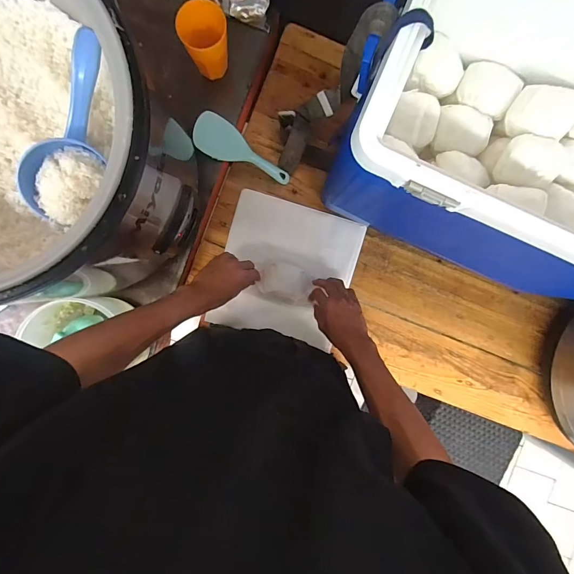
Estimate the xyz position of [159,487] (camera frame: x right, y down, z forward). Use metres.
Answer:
(-0.185, 0.291, 0.520)

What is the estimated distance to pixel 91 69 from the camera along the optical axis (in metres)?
0.38

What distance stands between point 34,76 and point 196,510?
0.62 metres

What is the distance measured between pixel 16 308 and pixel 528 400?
3.315 ft

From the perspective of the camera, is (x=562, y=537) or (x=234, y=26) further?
(x=562, y=537)

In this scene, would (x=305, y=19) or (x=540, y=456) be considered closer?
(x=305, y=19)

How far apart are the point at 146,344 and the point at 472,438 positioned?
957 mm

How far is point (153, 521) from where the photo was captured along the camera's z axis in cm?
50.3

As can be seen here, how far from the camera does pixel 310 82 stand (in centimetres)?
69.2

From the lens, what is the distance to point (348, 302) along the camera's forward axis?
0.64 metres

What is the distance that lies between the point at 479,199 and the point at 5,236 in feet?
1.82

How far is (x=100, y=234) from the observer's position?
0.34 metres

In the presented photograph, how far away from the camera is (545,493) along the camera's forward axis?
1494 millimetres

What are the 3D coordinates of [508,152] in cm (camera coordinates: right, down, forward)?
(31.5, -19.2, 50.6)

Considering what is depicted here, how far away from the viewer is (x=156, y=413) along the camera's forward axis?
54.2 centimetres

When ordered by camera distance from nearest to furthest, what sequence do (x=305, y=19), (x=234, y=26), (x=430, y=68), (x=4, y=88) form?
1. (x=4, y=88)
2. (x=430, y=68)
3. (x=234, y=26)
4. (x=305, y=19)

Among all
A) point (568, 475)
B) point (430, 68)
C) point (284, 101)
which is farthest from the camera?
point (568, 475)

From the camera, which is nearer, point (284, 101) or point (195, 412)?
point (195, 412)

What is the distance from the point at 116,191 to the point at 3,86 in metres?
0.26

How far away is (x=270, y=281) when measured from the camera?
678 millimetres

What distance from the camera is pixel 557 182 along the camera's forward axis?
1.698 feet

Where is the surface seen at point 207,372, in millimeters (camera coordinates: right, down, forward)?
(-132, 142, 590)

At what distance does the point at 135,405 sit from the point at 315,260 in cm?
39.9
